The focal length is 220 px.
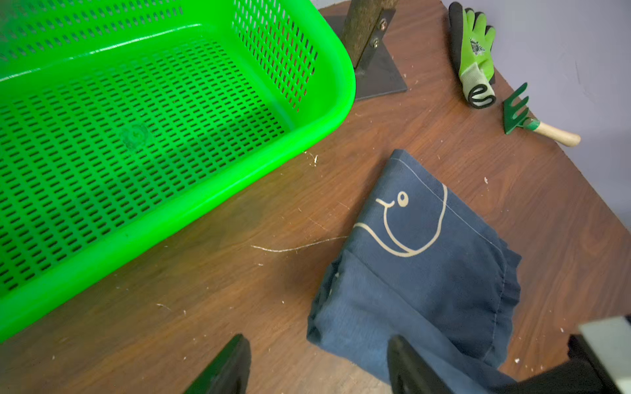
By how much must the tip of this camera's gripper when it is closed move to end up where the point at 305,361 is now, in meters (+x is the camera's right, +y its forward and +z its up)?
(-0.009, 0.121, -0.093)

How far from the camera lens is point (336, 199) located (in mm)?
273

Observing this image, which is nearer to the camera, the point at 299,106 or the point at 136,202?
the point at 136,202

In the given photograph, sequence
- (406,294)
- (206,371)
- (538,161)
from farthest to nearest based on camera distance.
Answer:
(538,161) > (406,294) > (206,371)

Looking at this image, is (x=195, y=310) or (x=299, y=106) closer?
(x=195, y=310)

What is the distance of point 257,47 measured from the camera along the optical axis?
273 mm

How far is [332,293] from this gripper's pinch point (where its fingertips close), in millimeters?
126

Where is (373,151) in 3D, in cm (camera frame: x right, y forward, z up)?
(8.2, 31.0, 6.9)

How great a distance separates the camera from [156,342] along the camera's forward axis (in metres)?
0.191

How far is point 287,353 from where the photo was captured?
21.4cm

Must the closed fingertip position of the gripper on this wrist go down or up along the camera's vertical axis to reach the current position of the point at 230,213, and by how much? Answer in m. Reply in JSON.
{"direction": "up", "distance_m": 0.042}

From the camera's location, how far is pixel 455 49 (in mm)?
413

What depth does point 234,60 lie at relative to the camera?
0.292m

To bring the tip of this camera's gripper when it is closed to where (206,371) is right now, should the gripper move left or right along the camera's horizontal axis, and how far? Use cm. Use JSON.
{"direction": "left", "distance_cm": 3.3}

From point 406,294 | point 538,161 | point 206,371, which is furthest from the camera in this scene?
point 538,161

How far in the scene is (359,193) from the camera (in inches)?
11.25

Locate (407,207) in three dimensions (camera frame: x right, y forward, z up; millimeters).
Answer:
(118, 281, -4)

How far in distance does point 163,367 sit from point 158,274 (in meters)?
0.073

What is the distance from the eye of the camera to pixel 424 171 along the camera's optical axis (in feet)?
1.006

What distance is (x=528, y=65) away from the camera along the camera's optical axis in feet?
1.500

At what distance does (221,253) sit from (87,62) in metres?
0.245

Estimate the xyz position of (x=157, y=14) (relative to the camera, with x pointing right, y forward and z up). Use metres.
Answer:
(-0.182, 0.255, 0.207)

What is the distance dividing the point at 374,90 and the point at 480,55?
0.261 metres

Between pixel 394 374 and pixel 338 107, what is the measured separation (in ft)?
0.566

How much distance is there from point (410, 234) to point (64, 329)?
1.117 ft

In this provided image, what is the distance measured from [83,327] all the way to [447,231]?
0.390 metres
